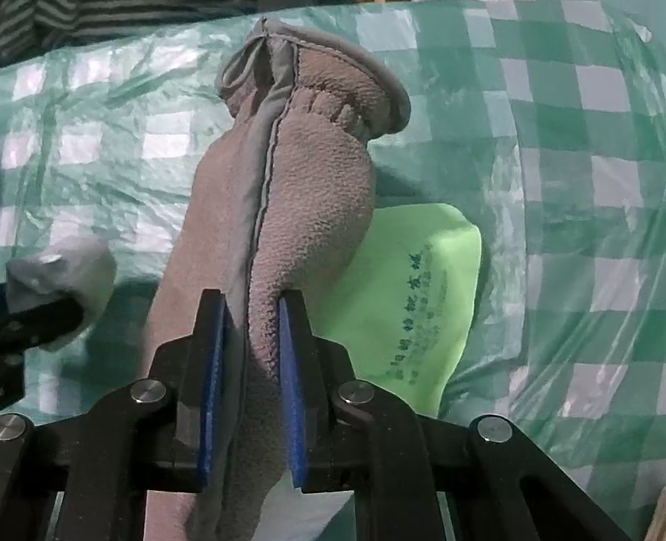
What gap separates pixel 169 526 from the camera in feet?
0.35

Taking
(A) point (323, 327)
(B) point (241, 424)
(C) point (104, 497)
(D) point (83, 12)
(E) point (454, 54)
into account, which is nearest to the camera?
(C) point (104, 497)

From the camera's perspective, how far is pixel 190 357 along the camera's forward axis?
0.291 ft

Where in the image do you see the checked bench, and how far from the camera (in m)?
(599, 172), 0.230 m

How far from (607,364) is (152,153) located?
298 millimetres

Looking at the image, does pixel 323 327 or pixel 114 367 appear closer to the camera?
pixel 323 327

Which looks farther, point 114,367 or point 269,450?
point 114,367

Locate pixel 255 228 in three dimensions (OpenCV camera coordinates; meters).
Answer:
(-0.022, -0.012, 0.128)

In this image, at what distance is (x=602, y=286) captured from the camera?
0.734 feet

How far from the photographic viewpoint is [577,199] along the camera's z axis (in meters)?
0.23

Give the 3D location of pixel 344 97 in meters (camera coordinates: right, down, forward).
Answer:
(0.005, -0.058, 0.147)

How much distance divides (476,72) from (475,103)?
0.068 ft

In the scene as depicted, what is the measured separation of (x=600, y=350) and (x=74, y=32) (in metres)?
0.62

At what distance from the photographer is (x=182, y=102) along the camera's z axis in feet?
0.86

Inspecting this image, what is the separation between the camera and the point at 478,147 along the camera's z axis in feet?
0.79

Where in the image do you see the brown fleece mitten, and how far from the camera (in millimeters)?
(289, 194), 133 millimeters

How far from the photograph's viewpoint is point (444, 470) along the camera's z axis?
72 millimetres

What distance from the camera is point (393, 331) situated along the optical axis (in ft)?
0.70

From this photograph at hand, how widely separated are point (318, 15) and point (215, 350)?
24.3 centimetres
